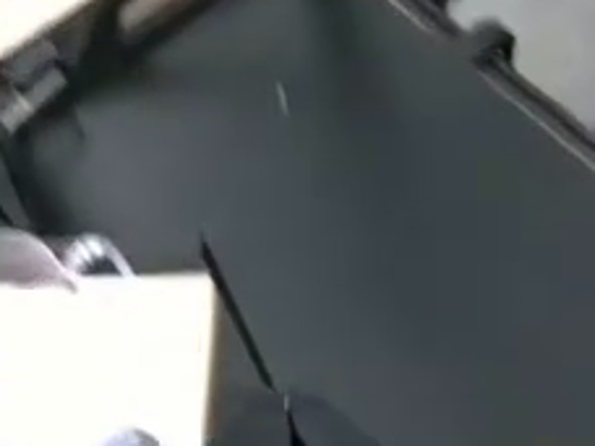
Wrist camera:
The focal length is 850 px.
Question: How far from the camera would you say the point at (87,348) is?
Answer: The depth is 439 mm.

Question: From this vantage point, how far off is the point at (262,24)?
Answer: 754 mm from the camera.

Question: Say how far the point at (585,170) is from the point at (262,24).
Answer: About 303 mm, straight-line.

